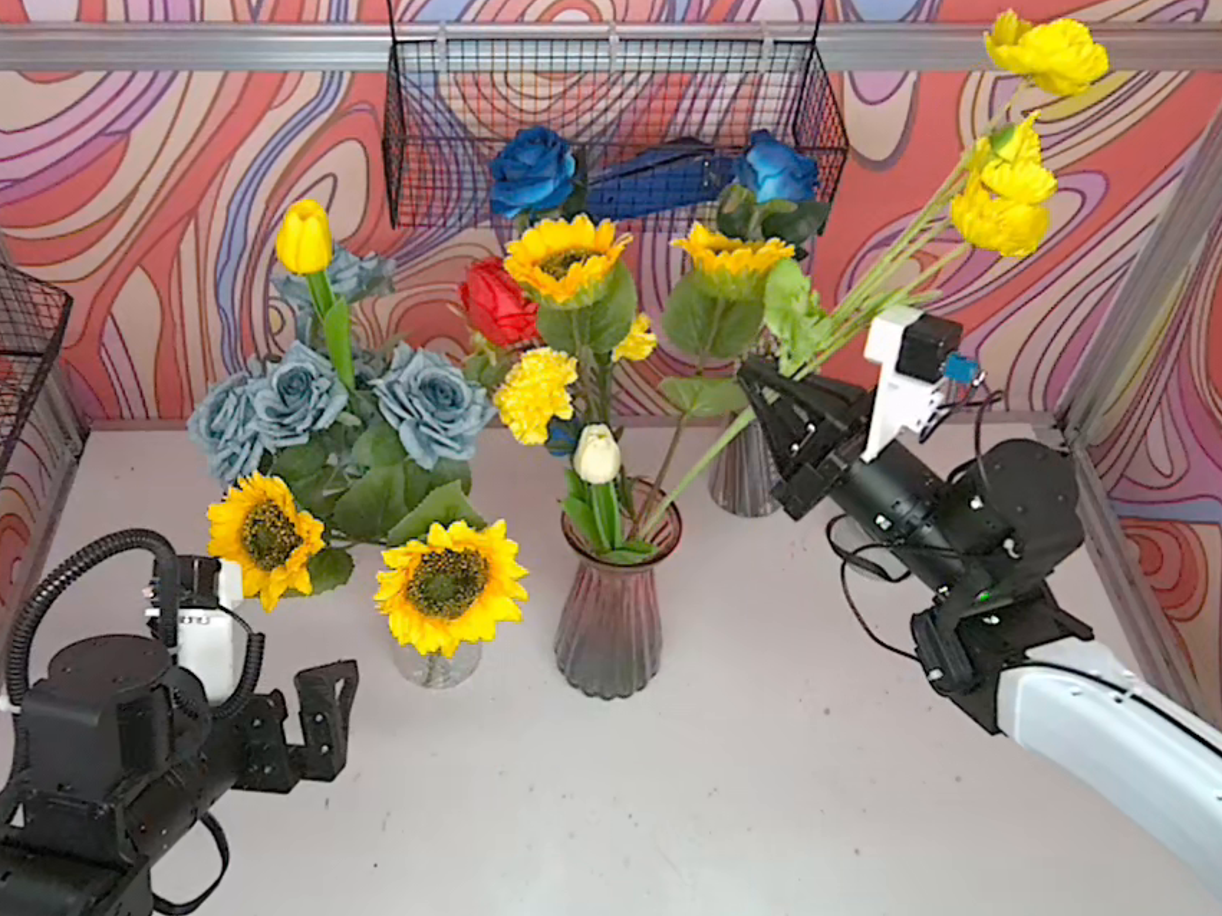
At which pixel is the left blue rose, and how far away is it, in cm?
(532, 171), 75.5 cm
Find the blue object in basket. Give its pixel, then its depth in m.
(681, 174), 0.917 m
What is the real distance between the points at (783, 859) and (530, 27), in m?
0.750
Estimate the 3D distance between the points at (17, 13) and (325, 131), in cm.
27.0
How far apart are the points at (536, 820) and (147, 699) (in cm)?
49.6
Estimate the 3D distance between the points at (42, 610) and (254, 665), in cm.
12.9
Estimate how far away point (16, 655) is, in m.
0.480
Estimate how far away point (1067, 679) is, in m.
0.582
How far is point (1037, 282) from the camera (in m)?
1.129
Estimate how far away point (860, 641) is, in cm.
67.4
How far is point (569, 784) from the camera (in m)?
0.941
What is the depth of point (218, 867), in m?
0.592
